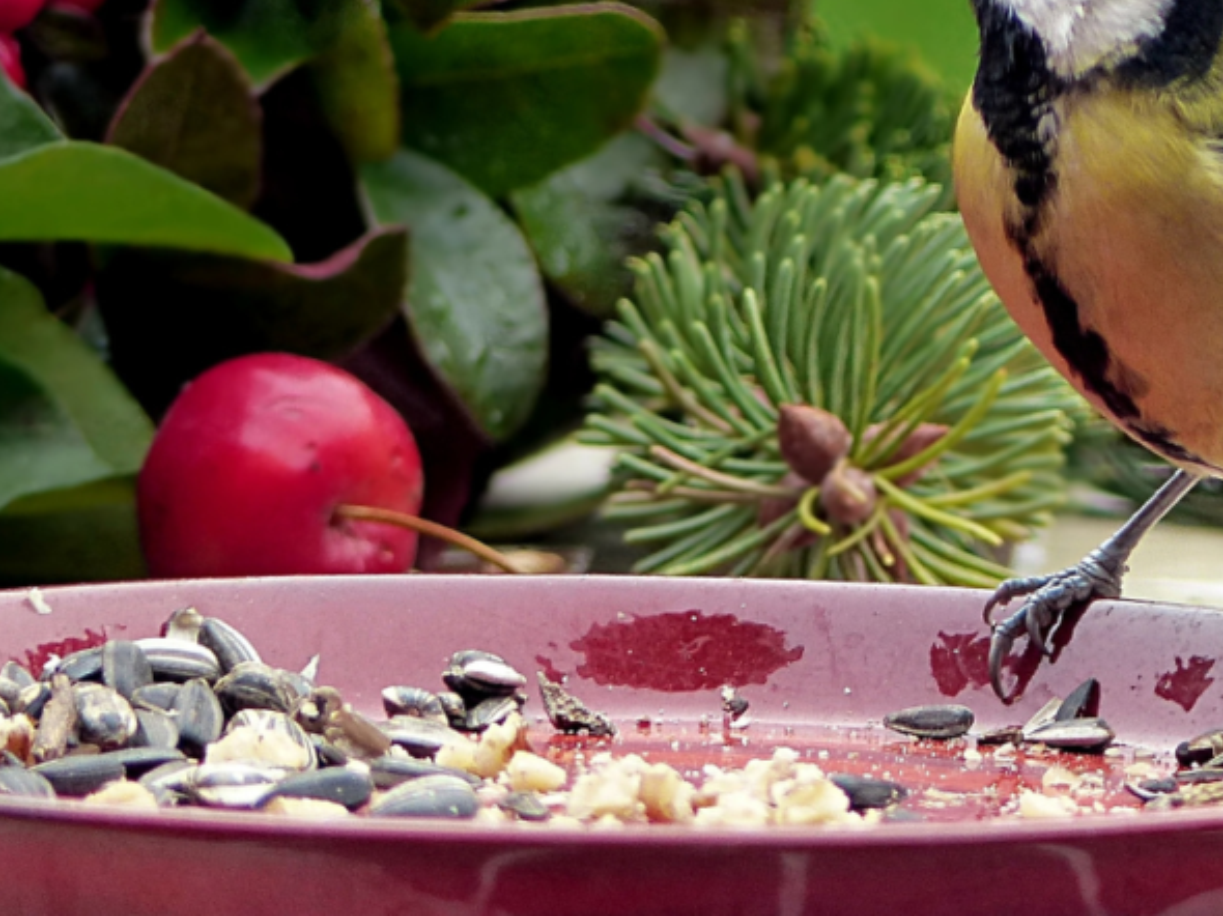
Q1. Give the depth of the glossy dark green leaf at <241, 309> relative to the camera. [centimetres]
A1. 48.4

